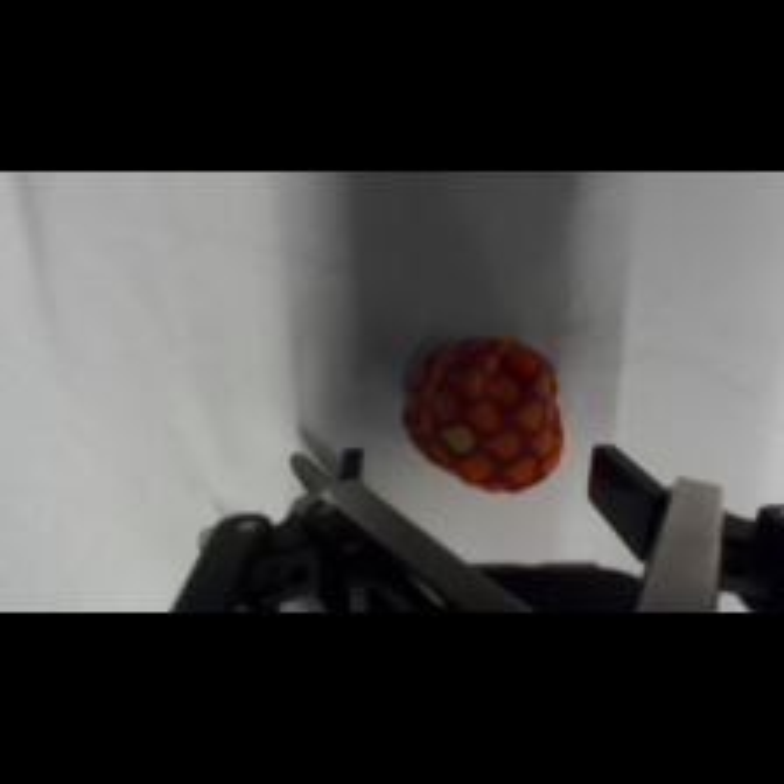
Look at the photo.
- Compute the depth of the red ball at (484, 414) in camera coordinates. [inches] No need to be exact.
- 6 in
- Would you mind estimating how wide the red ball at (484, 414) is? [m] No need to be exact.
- 0.06 m
